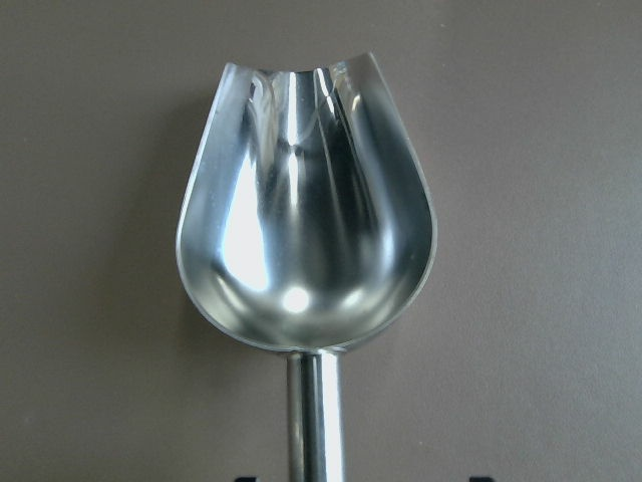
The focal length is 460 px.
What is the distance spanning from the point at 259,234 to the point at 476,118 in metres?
0.119

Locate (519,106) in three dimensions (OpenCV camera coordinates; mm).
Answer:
(95, -64, 224)

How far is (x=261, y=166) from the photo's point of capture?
8.15 inches

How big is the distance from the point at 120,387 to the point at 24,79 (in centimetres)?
17.0

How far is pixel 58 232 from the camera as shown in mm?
221

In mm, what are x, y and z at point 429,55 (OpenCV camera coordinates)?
(54, -93, 234)

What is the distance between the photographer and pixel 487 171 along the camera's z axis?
0.216 metres

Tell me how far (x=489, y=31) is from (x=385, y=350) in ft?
0.550

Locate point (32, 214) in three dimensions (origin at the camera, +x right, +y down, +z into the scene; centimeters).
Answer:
(-14.0, -1.2, 22.4)

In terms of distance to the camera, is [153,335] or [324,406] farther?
[153,335]

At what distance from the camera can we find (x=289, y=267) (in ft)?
0.625

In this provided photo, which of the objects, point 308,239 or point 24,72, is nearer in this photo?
point 308,239

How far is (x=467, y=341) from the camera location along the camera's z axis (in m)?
0.198

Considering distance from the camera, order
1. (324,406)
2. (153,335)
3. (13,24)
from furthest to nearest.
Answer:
(13,24) > (153,335) > (324,406)

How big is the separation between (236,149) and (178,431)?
123 millimetres

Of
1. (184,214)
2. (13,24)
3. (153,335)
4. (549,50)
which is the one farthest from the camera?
(13,24)

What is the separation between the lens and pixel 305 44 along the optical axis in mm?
239

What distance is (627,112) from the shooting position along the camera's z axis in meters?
0.220

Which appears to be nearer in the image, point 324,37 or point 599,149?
point 599,149

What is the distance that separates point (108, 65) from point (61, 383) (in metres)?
0.159

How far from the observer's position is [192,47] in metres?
0.243

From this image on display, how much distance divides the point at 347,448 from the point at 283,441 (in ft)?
0.087

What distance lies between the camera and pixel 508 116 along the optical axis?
0.223 meters
